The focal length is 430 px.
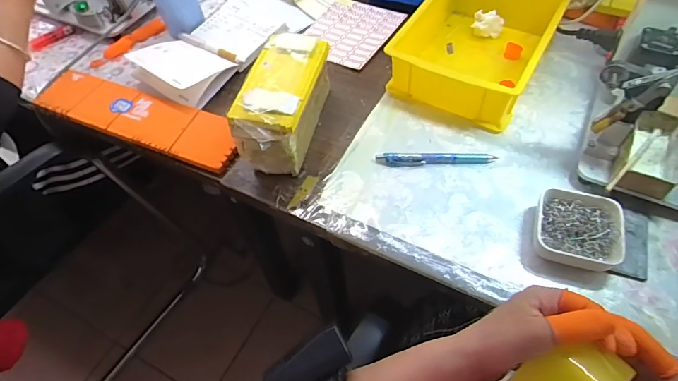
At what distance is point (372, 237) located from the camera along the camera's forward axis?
46.8cm

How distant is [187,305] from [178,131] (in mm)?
682

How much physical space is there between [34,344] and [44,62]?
761 mm

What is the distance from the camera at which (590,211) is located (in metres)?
0.441

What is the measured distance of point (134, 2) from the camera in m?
0.714

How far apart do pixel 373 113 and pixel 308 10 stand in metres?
0.280

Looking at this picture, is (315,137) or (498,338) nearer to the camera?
(498,338)

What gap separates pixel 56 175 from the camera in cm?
74.1

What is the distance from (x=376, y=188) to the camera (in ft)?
1.661

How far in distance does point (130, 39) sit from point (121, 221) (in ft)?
2.088

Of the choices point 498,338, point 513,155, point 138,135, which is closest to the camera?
point 498,338

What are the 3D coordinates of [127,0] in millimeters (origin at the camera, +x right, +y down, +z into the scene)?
(-349, -314, 703)

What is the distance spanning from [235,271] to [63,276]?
477mm

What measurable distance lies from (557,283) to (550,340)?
6.14 inches

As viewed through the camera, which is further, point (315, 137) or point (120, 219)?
point (120, 219)

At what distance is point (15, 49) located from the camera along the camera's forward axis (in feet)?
1.902

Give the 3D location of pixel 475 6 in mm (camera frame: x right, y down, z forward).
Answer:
(208, -280, 647)

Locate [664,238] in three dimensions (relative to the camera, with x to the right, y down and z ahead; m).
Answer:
(0.340, 0.050, 0.444)

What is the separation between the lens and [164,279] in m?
1.155

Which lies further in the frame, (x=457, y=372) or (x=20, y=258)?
(x=20, y=258)

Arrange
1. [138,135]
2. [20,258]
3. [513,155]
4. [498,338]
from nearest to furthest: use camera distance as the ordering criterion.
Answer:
[498,338] < [513,155] < [138,135] < [20,258]

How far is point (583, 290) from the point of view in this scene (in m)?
0.419

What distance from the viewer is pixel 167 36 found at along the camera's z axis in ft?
2.405
